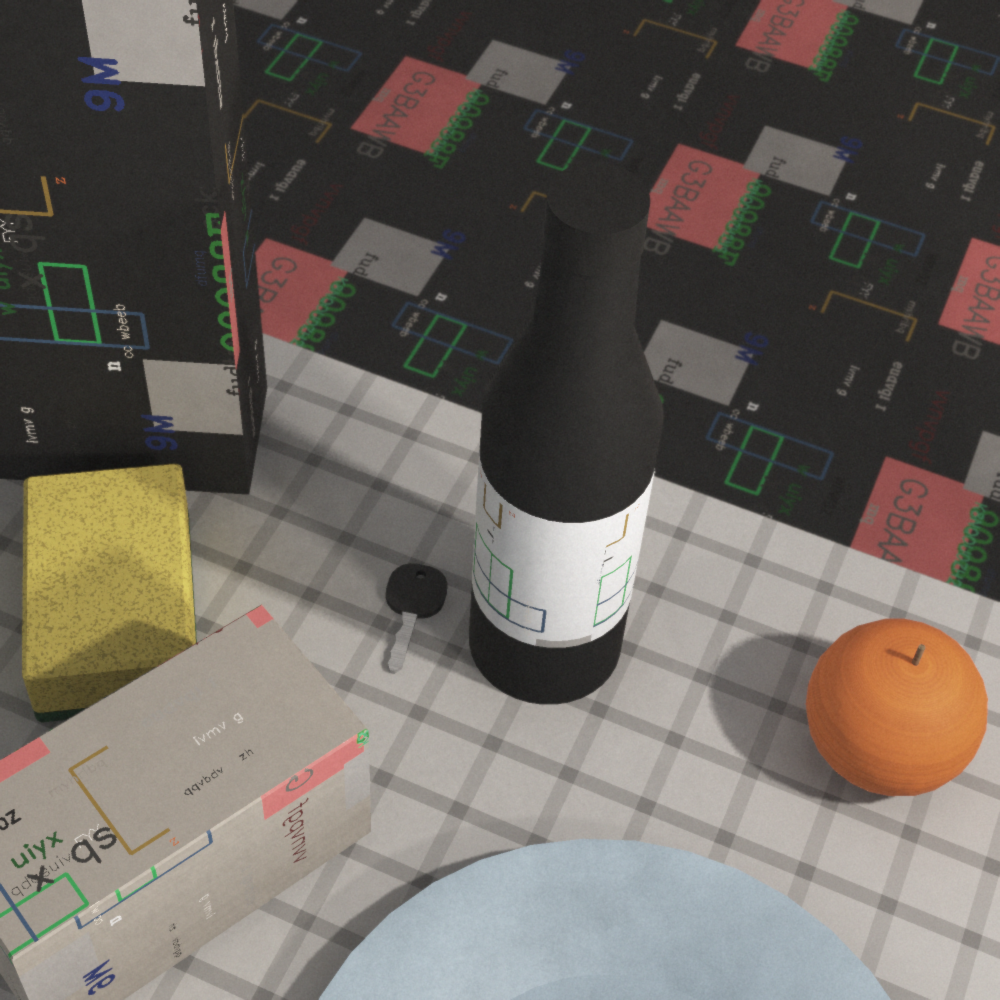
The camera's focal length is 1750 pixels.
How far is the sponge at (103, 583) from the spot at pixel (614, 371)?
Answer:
around 22.6 cm
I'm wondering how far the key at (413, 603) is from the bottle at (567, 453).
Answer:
around 15.7 cm
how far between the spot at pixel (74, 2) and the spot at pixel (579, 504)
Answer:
around 22.1 cm
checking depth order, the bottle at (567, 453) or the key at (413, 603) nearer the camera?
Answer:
the bottle
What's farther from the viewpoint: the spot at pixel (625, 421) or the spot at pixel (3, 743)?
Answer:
the spot at pixel (3, 743)
